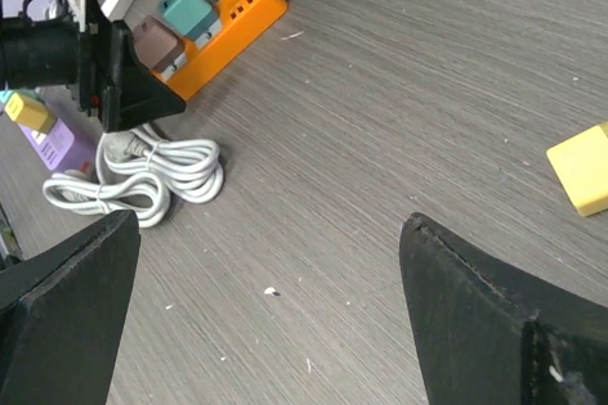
(1) To come in line with the gripper, should the orange power strip be moved right or left in this photo?
Solution: Right.
(2) Which sideways direction should the gripper take to stay clear of the plug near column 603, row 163?
Solution: Left.
(3) The orange power strip stays put; to reach it, must the plug move farther from the camera or closer to it?
Solution: Farther.
(4) Which is it in the photo: is the orange power strip up or down from the plug?
Solution: Up.
